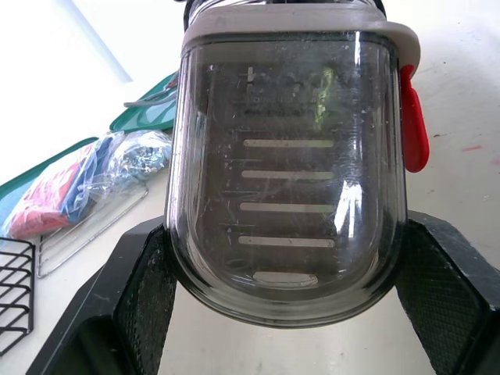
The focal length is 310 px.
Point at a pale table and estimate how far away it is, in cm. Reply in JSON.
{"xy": [461, 69], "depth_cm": 26.6}
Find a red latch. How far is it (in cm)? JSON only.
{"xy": [413, 117], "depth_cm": 8.2}
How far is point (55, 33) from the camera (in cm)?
79.0
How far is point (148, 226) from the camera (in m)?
0.09
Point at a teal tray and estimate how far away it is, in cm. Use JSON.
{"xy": [148, 114], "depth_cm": 53.8}
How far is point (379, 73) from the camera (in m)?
0.08
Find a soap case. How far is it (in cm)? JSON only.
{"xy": [285, 180], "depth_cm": 7.9}
